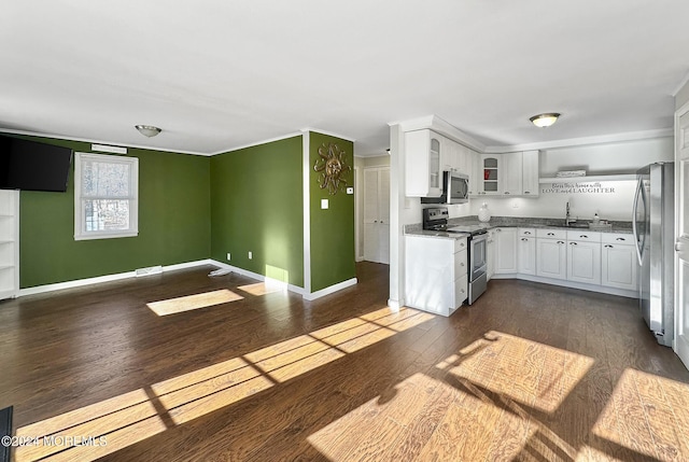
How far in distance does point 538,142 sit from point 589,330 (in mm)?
3199

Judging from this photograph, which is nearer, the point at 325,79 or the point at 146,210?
the point at 325,79

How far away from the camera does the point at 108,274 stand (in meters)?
5.43

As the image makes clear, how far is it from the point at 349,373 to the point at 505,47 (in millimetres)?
2587

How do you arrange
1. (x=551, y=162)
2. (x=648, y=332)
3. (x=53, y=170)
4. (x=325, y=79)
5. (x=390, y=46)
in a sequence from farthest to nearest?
(x=551, y=162) → (x=53, y=170) → (x=648, y=332) → (x=325, y=79) → (x=390, y=46)

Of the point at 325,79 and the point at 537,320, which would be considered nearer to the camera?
the point at 325,79

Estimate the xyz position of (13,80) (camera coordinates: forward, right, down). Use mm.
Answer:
(2627, -2726, -1241)

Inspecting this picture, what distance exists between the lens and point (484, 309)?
13.0ft

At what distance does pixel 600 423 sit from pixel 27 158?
665 centimetres

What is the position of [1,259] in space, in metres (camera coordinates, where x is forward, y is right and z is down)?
(4.39, -4.72, 0.39)

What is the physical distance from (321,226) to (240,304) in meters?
1.52

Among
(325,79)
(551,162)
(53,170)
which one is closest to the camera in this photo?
(325,79)

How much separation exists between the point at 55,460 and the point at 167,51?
248 centimetres

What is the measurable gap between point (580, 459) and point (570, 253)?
3.85 meters

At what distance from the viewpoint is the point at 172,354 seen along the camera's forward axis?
2.87 m

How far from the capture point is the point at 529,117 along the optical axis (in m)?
3.76

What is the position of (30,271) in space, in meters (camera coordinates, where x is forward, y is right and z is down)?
(4.68, -4.60, 0.60)

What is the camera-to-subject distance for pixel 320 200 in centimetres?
457

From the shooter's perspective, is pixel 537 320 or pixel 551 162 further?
pixel 551 162

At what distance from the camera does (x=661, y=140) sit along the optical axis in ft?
15.0

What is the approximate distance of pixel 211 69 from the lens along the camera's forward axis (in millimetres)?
2445

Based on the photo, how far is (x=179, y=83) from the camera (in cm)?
273

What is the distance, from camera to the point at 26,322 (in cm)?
361
